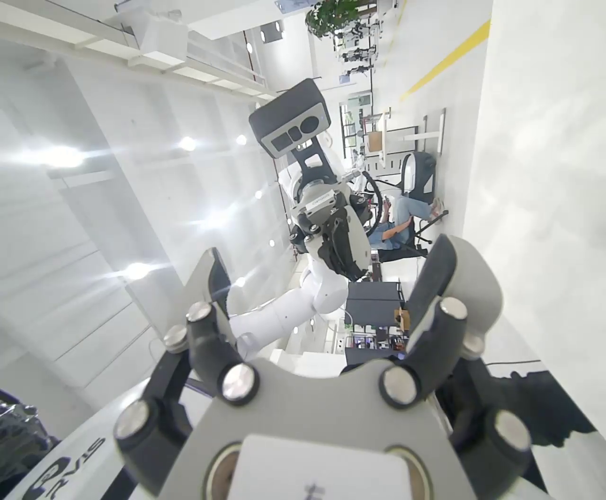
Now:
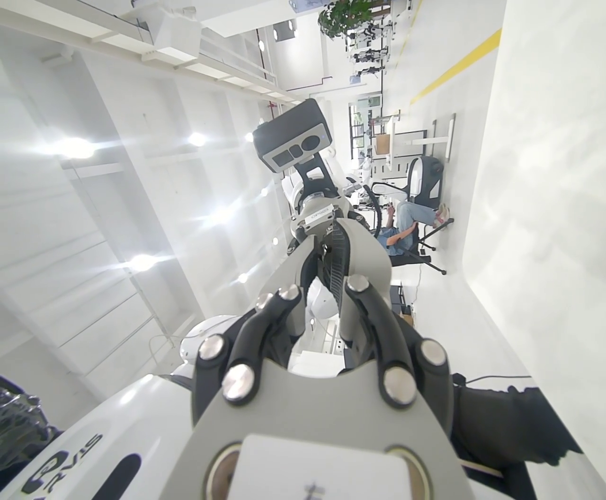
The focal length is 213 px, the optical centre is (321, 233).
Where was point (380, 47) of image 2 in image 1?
[368, 46]
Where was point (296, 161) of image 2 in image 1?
[295, 145]
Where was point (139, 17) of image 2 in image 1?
[123, 21]
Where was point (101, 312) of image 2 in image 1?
[96, 323]
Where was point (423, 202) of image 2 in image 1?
[417, 197]
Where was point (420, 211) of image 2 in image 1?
[416, 205]
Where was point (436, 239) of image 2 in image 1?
[431, 232]
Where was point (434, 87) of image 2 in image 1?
[423, 84]
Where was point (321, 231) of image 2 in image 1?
[323, 216]
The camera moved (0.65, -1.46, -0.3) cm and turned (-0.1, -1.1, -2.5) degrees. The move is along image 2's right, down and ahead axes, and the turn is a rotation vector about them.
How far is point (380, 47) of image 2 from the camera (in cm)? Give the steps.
Match in image 1: (368, 46)
Lens distortion: small
Corrected for the turn = (368, 46) rotated by (0.1, 1.1, 2.5) degrees = (381, 47)
Parallax in x = 381 - 380 = 1 px, too small to triangulate
Estimated depth ≈ 533.7 cm
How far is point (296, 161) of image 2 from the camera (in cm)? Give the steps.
Match in image 1: (295, 145)
Lens distortion: small
Corrected for the turn = (295, 145) rotated by (0.1, 1.1, 2.5) degrees = (303, 144)
Parallax in y = 144 - 161 = -17 px
Pixels from centre = 144 - 233 = -89 px
Depth = (focal length * move down - pixels from centre * move ahead) / parallax = (213 * (-1.46) - (-89) * (-0.3)) / (-17) = (-310.98 - 26.7) / (-17) = -337.68 / (-17) = 19.9 cm
